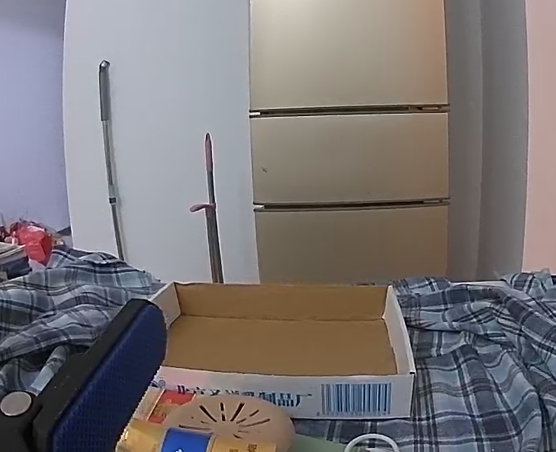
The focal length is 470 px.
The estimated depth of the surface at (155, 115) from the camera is 1.76 m.
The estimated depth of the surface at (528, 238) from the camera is 1.25 m.
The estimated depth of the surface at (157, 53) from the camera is 1.71 m.
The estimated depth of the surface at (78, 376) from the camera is 0.08 m.
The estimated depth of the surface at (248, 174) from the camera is 1.76 m.
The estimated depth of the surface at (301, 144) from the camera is 1.20 m.
